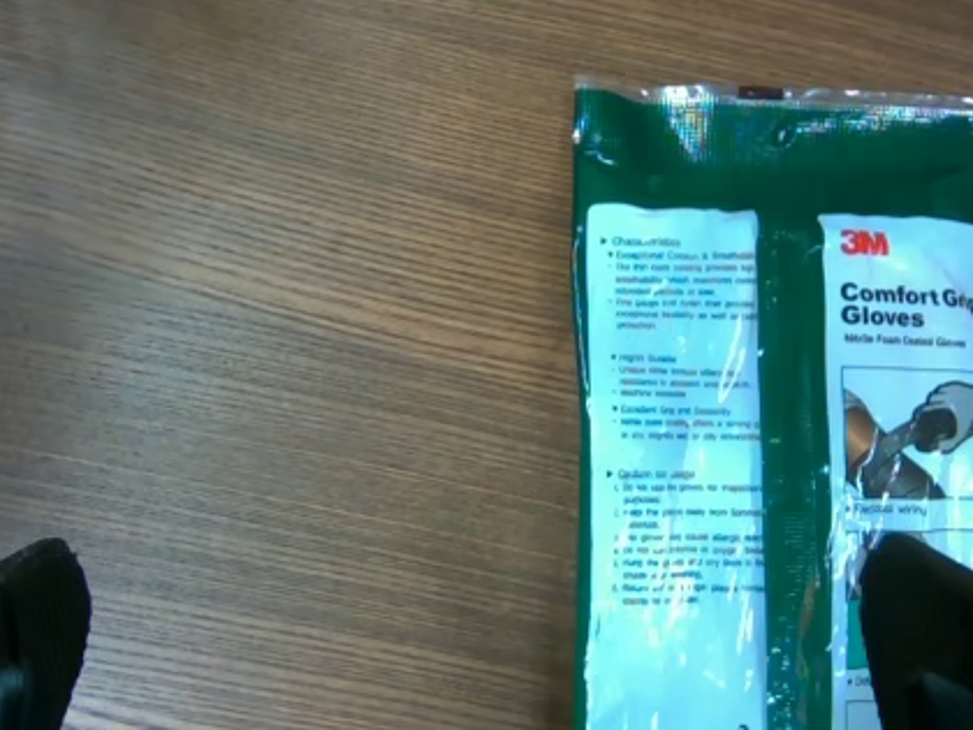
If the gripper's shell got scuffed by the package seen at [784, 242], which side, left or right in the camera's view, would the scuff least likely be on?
left
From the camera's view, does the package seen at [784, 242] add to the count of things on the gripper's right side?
yes
